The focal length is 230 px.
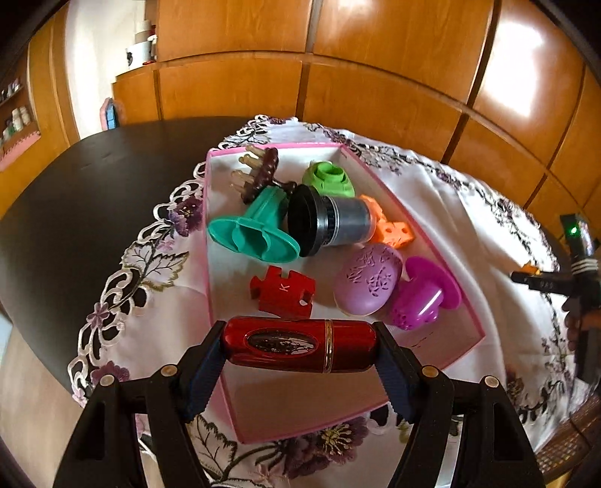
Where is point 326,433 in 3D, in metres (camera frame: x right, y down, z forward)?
(0.018, 0.111, 0.119)

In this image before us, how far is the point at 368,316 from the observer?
170mm

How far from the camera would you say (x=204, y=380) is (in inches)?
2.98

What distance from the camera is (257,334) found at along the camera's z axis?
10.1 cm

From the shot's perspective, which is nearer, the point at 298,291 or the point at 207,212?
the point at 298,291

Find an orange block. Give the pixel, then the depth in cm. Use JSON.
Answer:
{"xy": [390, 229], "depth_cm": 20.3}

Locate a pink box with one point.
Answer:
(466, 349)

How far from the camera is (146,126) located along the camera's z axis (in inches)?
16.94

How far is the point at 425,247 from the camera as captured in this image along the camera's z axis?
7.69 inches

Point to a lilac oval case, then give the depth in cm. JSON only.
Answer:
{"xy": [368, 283], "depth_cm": 15.5}

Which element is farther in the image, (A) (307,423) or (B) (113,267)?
(B) (113,267)

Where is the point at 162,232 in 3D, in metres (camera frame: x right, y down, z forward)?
(-0.140, -0.031, 0.206)

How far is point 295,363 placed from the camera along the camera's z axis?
0.097m

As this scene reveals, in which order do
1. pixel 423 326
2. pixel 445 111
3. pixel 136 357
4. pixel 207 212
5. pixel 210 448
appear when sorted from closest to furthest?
pixel 210 448
pixel 136 357
pixel 423 326
pixel 207 212
pixel 445 111

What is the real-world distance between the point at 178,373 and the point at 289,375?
0.086 metres

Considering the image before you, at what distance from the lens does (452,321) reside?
0.167 m

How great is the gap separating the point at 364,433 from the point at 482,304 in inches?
7.54

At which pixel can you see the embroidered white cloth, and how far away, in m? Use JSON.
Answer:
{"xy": [469, 210], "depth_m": 0.324}

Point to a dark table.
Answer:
(75, 202)

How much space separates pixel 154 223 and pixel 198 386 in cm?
20.8

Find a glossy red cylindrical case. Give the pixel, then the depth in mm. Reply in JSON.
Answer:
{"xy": [298, 345], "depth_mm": 98}

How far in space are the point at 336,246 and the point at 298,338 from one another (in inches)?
5.03

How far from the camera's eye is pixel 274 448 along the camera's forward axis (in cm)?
10.9
